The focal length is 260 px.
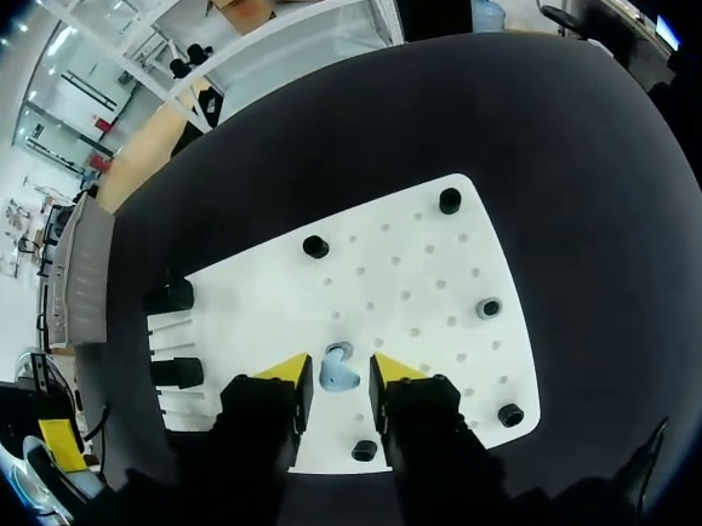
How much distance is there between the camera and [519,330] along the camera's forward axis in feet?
0.37

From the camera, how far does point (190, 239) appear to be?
20.0 centimetres

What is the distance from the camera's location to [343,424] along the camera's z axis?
0.410 feet

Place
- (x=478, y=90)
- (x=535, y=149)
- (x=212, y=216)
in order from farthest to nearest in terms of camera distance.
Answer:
(x=212, y=216), (x=478, y=90), (x=535, y=149)

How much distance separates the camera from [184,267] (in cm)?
19.5

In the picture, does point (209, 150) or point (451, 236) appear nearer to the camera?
point (451, 236)

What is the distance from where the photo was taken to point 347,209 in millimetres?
160

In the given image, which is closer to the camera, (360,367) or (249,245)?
(360,367)

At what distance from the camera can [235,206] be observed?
191 mm

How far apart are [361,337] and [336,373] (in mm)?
36

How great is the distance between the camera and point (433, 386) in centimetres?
9.2

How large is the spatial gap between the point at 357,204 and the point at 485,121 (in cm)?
11.6

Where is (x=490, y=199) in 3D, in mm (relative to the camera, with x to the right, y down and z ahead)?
(84, -39, 136)

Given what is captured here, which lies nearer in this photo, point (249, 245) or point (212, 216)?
point (249, 245)

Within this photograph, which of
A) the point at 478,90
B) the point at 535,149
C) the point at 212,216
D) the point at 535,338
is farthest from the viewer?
the point at 212,216

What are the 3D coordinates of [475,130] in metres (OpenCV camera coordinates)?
(0.088, -0.094, 0.148)

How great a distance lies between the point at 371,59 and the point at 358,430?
30.7 centimetres

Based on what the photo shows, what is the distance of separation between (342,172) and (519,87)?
6.98 inches

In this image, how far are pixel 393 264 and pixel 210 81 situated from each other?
1890 mm

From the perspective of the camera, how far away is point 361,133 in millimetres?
172

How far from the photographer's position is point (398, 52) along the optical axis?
190mm

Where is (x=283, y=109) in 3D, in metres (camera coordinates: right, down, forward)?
(-0.065, -0.147, 0.208)
